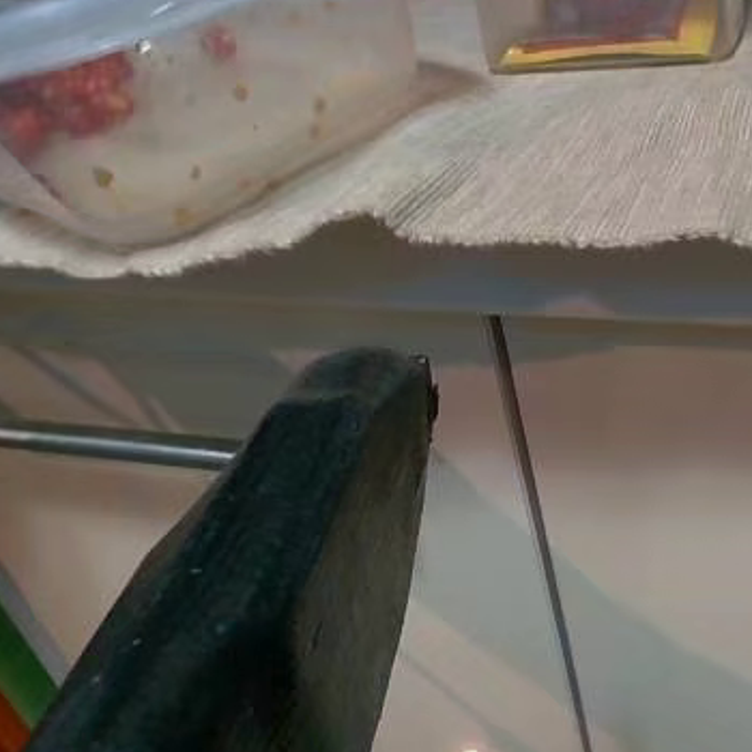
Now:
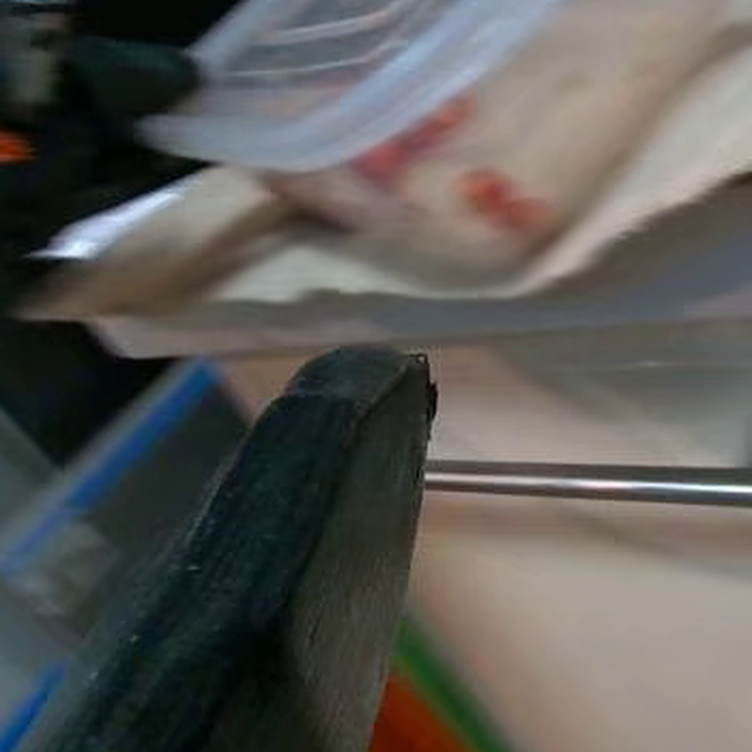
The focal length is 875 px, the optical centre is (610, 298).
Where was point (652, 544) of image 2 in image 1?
hidden
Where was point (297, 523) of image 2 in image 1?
on the gripper
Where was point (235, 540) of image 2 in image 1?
on the gripper
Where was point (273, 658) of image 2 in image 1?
on the gripper
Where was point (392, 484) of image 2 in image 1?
on the gripper
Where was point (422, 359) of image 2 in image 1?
on the gripper
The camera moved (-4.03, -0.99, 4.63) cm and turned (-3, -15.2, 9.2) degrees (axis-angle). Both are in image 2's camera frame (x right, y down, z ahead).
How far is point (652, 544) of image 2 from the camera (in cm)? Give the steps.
Match in image 1: hidden, so can't triangulate
Estimated depth ≈ 31.0 cm
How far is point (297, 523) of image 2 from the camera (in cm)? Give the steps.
Match in image 1: it moves with the camera, so can't triangulate
Estimated depth ≈ 6.4 cm
